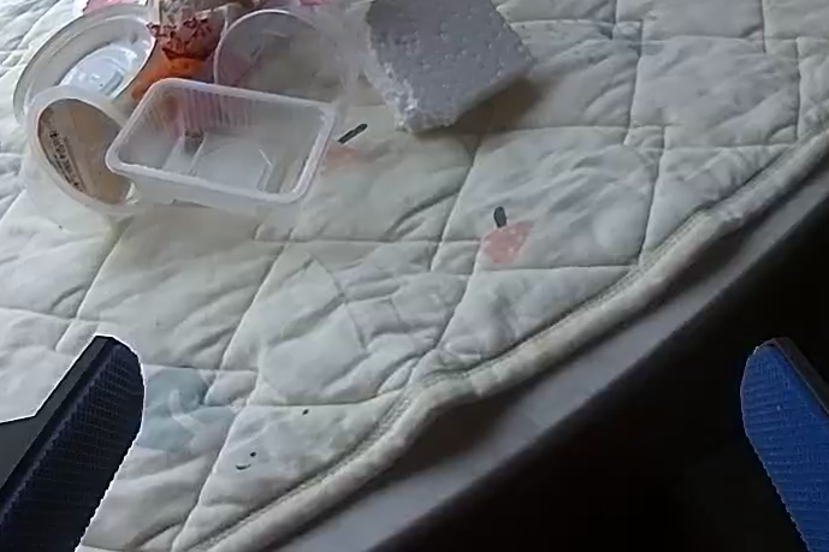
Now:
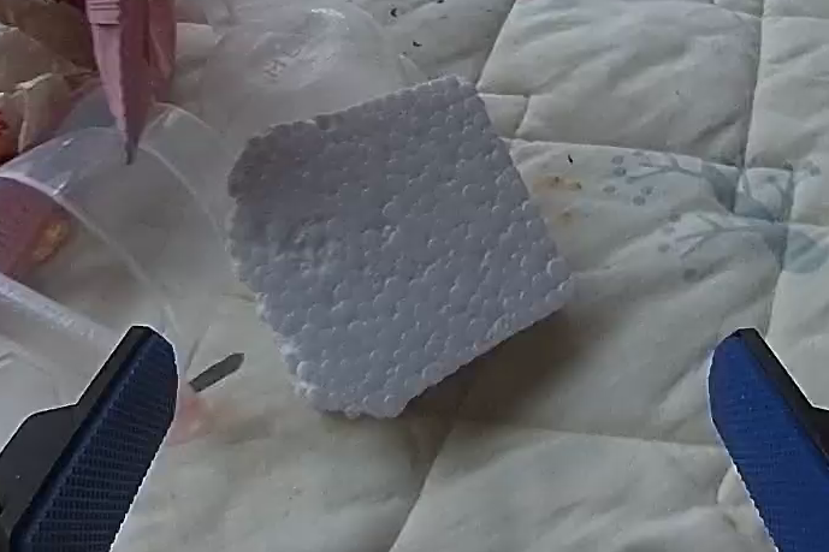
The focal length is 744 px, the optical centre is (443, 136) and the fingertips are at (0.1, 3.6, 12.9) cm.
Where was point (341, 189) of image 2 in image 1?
[419, 20]
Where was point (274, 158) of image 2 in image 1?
[385, 8]
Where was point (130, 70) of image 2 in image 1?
out of view
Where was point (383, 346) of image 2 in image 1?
[449, 82]
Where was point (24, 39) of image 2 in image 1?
out of view
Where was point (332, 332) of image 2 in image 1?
[424, 77]
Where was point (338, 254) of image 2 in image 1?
[422, 45]
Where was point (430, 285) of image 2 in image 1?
[466, 57]
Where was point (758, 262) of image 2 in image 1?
[626, 54]
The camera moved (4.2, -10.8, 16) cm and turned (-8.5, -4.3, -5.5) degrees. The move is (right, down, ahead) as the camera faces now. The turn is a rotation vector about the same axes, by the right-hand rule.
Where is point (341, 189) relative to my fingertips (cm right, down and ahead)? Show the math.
Match in image 1: (419, 20)
Lens distortion: small
With the camera's turn undone = (419, 20) rotated by (8.5, 4.3, 5.5) degrees = (492, -96)
Parallax in y = -96 - 189 = -285 px
Pixels from centre = -96 - 136 = -232 px
Depth = (focal length * move down - pixels from centre * move ahead) / parallax = (744 * (-10.8) - (-232) * 16) / (-285) = (-8035.2 - (-3712)) / (-285) = -4323.2 / (-285) = 15.2 cm
Right of the camera = (x - centre x) * depth / focal length = (341 - 443) * 15.2 / 744 = -2.1 cm
Down from the camera = (y - centre y) * depth / focal length = (189 - 136) * 15.2 / 744 = 1.1 cm
Offset = (right, down, depth) - fingertips = (-2.1, 1.1, 15.2) - (0.1, 3.6, 12.9) = (-2.2, -2.5, 2.3) cm
Between the fingers? no
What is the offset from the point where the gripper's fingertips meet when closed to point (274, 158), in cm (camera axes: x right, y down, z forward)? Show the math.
Match in image 1: (385, 8)
Lens distortion: small
With the camera's turn undone = (385, 8) rotated by (8.5, 4.3, 5.5) degrees = (458, -111)
Parallax in y = -111 - 158 = -269 px
Pixels from centre = -111 - 136 = -247 px
Depth = (focal length * move down - pixels from centre * move ahead) / parallax = (744 * (-10.8) - (-247) * 16) / (-269) = (-8035.2 - (-3952)) / (-269) = -4083.2 / (-269) = 15.2 cm
Right of the camera = (x - centre x) * depth / focal length = (274 - 443) * 15.2 / 744 = -3.5 cm
Down from the camera = (y - centre y) * depth / focal length = (158 - 136) * 15.2 / 744 = 0.4 cm
Offset = (right, down, depth) - fingertips = (-3.5, 0.4, 15.2) - (0.1, 3.6, 12.9) = (-3.6, -3.2, 2.3) cm
Between the fingers? no
